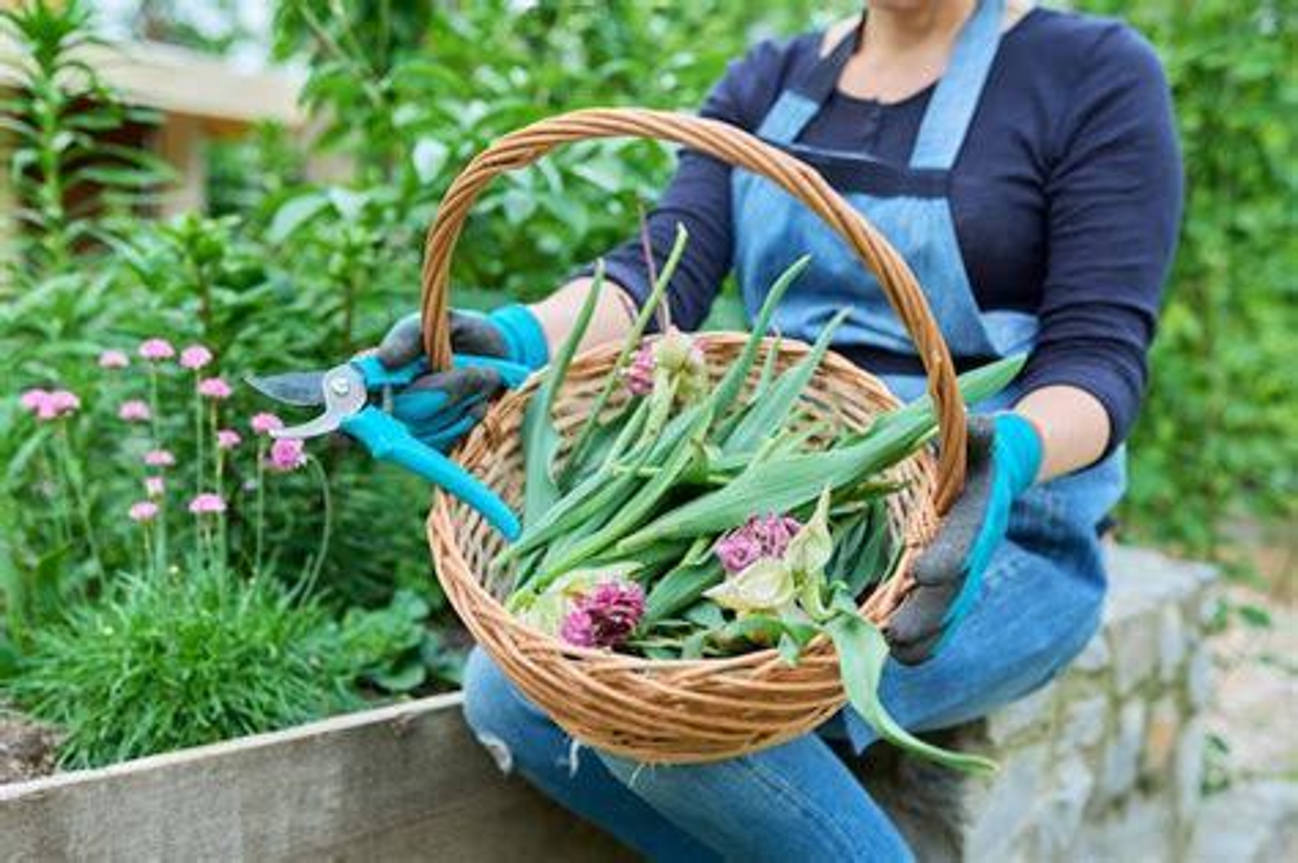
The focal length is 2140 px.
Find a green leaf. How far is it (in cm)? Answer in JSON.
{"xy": [543, 409], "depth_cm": 155.9}
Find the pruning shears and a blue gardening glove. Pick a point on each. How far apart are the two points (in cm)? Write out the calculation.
Pruning shears: at (384, 431), depth ~ 146.1 cm
Blue gardening glove: at (965, 535), depth ~ 138.8 cm
Gap across the image ~ 39.1 cm
Depth gap = 146.1 - 138.8 = 7.3 cm
Total distance = sqrt(gap across the image**2 + depth gap**2) = sqrt(39.1**2 + 7.3**2) = 39.8 cm
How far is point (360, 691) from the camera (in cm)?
191.2
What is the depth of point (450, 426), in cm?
155.6
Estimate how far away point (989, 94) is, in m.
1.86
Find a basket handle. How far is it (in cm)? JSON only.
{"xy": [740, 157], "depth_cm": 137.6}
